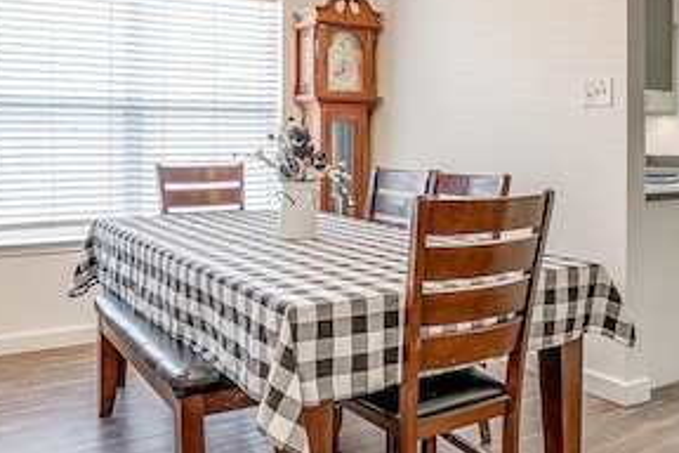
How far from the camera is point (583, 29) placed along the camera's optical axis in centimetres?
316

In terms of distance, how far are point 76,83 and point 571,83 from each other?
106 inches

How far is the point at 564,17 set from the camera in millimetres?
3258

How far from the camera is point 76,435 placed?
119 inches

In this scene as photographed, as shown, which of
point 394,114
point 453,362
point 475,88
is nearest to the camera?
point 453,362

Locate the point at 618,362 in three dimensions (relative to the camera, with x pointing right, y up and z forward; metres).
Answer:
(1.20, -0.57, 3.19)

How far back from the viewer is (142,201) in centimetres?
450

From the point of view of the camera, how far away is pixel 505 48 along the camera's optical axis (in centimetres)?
365

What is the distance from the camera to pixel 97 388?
132 inches

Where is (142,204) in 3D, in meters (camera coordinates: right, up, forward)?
(-1.14, 0.15, 4.50)

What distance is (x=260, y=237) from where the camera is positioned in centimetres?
267

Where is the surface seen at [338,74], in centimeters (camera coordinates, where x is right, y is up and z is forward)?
(0, 96, 460)

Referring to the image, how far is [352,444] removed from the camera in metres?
2.88

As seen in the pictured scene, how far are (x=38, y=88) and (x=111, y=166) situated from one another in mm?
577

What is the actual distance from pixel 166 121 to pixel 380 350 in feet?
10.2

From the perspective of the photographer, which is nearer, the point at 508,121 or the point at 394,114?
the point at 508,121

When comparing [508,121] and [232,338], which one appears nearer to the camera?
[232,338]

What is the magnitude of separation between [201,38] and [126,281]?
2.23m

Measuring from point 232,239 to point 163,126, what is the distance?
2.11m

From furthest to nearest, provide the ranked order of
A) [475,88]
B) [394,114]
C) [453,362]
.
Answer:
[394,114] → [475,88] → [453,362]

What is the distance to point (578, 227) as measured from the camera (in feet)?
10.8

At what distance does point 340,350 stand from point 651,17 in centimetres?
258

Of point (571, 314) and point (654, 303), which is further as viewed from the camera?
point (654, 303)
